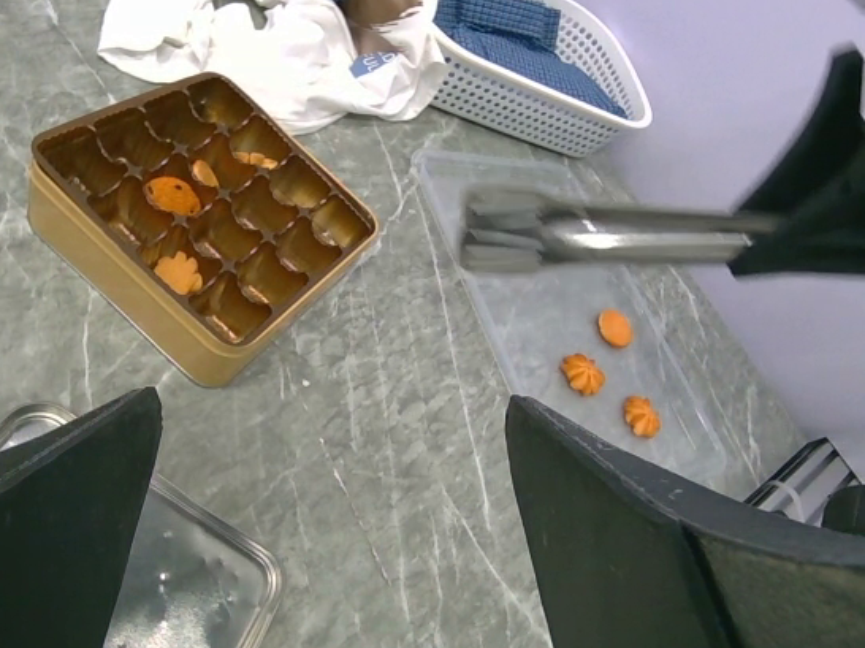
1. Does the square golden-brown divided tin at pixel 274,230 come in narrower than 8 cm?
no
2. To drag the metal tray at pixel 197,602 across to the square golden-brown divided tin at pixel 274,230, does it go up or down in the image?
up
